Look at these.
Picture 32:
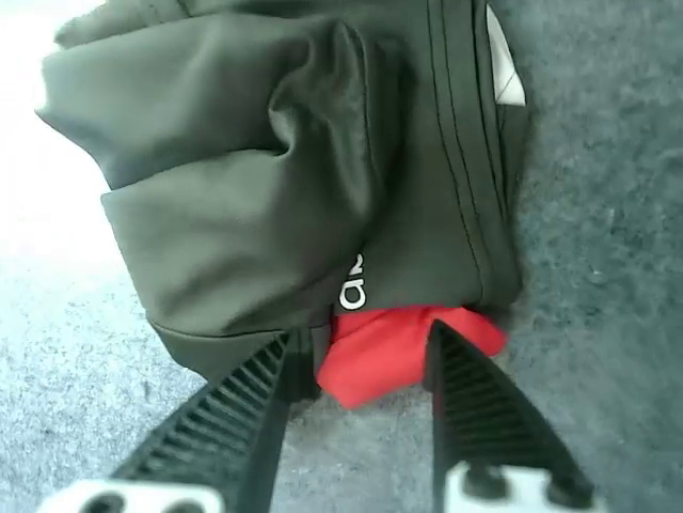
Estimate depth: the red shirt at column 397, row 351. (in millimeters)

222 millimetres

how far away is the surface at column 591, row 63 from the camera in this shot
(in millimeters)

233 millimetres

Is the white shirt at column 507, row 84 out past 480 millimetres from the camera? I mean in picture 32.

no

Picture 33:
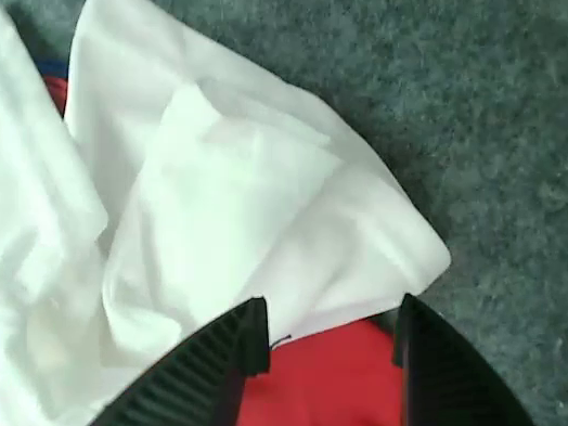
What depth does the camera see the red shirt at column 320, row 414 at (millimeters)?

187 millimetres

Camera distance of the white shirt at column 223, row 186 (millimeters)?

146 millimetres

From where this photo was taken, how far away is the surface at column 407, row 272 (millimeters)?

168 millimetres

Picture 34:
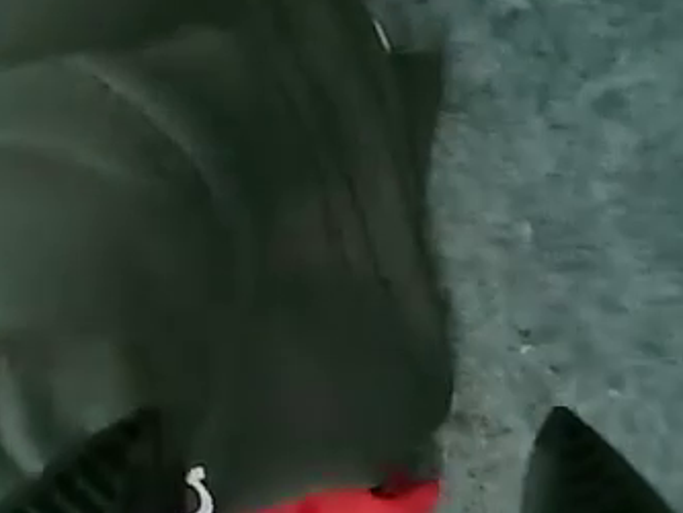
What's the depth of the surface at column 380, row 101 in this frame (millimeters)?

220 millimetres

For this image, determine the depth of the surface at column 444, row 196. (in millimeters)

235 millimetres

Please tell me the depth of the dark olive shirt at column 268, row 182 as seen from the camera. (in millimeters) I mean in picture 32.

183 millimetres

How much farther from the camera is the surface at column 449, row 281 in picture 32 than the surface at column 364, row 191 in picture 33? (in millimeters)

56 millimetres

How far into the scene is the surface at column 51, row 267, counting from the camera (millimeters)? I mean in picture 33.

144 millimetres

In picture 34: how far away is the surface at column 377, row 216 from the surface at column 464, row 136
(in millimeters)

31 millimetres

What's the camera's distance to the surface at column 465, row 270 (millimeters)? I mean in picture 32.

215 millimetres

